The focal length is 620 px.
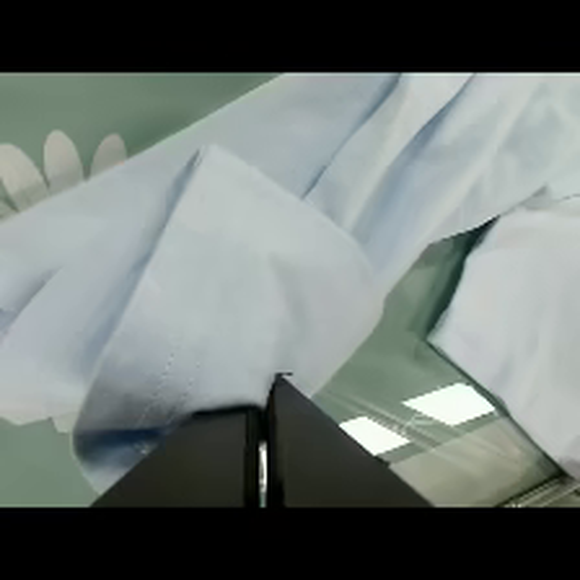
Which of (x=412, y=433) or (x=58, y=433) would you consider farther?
(x=412, y=433)

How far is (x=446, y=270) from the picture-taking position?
34.8 centimetres

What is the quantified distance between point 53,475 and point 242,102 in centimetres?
17.9

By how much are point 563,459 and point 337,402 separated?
18.9 cm

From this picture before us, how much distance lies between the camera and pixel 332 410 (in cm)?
32.0

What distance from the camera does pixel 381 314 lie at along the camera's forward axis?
0.330 m

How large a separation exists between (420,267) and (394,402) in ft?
0.246

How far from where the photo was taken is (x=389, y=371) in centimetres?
33.7

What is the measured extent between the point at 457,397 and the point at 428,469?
0.148 ft

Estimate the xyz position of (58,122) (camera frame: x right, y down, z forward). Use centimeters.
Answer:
(-8.2, -6.9, 24.2)

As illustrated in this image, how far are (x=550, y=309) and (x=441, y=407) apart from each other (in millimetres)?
101

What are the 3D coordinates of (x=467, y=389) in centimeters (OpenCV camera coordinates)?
(11.6, 5.3, 36.7)

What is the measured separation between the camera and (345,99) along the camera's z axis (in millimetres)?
294

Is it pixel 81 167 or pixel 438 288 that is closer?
pixel 81 167

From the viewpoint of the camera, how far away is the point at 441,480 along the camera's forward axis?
36.4 cm

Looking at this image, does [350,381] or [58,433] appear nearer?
[58,433]

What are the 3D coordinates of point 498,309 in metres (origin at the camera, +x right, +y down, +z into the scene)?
(0.136, 0.006, 0.370)

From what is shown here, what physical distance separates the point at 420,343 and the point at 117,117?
0.198 m

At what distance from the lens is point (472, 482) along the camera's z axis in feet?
1.239

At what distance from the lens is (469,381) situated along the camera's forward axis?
1.204 feet

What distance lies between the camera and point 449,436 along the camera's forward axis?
364 millimetres
